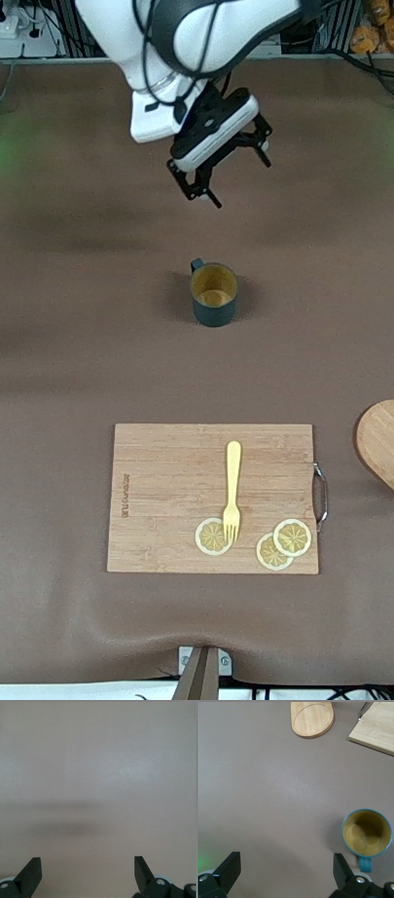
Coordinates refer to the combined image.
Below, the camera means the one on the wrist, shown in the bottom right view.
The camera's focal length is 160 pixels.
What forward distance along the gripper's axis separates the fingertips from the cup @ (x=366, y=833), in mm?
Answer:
190 mm
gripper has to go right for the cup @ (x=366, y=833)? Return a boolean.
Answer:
true
